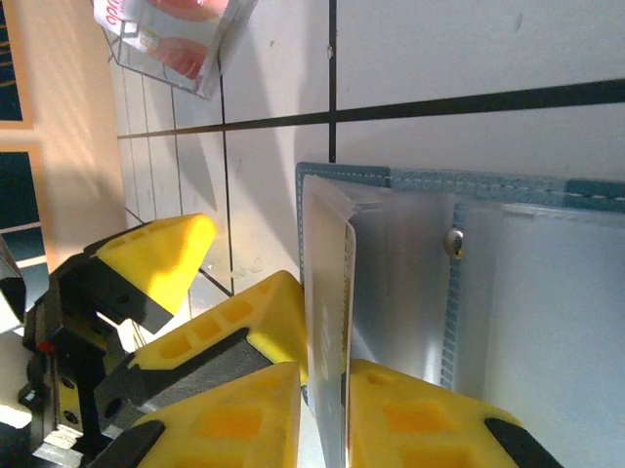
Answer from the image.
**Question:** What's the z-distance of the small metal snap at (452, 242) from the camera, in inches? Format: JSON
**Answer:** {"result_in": 3.7}

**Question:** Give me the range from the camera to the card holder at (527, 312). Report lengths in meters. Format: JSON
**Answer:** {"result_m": 0.079}

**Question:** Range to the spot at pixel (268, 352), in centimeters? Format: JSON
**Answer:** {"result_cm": 12.4}

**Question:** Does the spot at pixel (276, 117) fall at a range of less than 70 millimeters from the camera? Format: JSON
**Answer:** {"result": false}

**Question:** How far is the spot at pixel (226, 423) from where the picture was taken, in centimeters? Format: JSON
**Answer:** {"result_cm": 7.2}

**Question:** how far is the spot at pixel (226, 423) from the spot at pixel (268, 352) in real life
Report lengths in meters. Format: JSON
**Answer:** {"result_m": 0.053}

